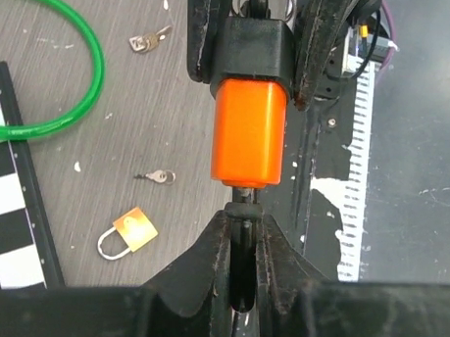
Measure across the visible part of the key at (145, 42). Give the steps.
Real span: about 4.3 cm
Endpoints: (132, 47), (166, 36)
Span in the image = sqrt((166 - 132)^2 + (47 - 36)^2) = 36 px
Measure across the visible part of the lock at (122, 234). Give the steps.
Real span: about 3.6 cm
Endpoints: (114, 222), (134, 251)
Span in the image = sqrt((134 - 114)^2 + (251 - 222)^2) = 35 px
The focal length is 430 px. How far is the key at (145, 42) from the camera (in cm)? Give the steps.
Depth = focal length * real span / span in the image = 430 * 4.3 / 36 = 51.4 cm
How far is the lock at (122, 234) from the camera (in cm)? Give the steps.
Depth = focal length * real span / span in the image = 430 * 3.6 / 35 = 44.2 cm
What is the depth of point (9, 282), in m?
0.382
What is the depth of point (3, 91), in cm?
43.0
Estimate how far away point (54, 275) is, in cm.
39.2
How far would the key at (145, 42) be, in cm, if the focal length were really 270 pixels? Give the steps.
Depth = focal length * real span / span in the image = 270 * 4.3 / 36 = 32.2 cm
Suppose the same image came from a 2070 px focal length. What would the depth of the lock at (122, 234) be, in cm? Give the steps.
Depth = focal length * real span / span in the image = 2070 * 3.6 / 35 = 212.9 cm
